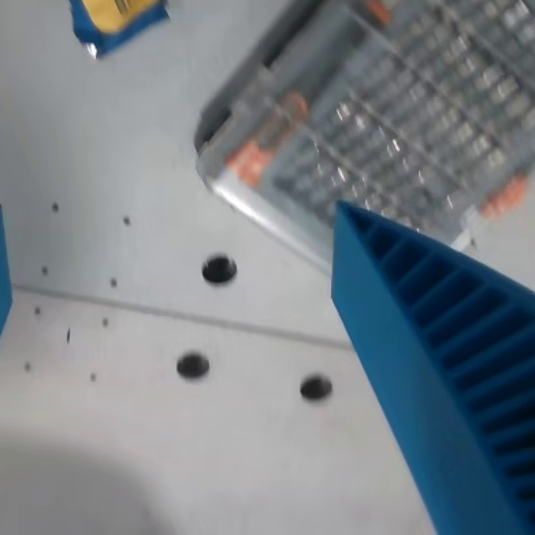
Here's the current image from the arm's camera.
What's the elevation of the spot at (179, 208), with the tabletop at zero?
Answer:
0.0cm.
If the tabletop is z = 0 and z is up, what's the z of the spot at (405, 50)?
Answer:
1.7cm.
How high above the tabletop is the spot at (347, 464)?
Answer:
0.0cm.
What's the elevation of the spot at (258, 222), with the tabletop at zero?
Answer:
1.6cm.
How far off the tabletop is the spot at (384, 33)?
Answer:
1.6cm.
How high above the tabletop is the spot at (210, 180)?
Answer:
1.6cm.
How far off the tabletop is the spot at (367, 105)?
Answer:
1.7cm.
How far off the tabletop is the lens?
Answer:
37.5cm.
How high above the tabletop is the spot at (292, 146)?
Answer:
1.8cm.
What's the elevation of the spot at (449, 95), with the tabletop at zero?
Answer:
1.8cm.
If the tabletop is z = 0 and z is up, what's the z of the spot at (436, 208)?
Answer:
1.7cm.
